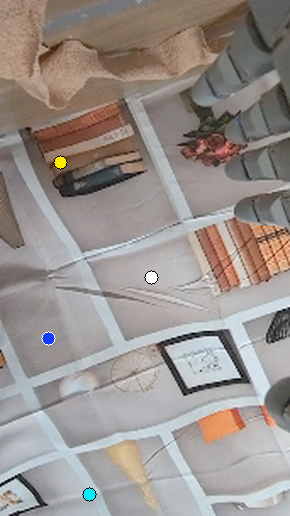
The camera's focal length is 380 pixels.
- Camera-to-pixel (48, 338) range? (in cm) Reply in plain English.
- The distance between the lens and pixel (48, 338) is 62.4cm.
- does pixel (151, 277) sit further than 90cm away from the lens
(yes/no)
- No.
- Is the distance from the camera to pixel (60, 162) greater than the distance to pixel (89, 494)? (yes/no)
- No.
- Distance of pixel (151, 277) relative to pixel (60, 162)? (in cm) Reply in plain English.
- The actual distance between pixel (60, 162) and pixel (151, 277) is close to 20.8cm.
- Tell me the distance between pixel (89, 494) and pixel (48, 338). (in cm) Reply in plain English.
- Taking depth into account, pixel (89, 494) and pixel (48, 338) are 29.4cm apart.
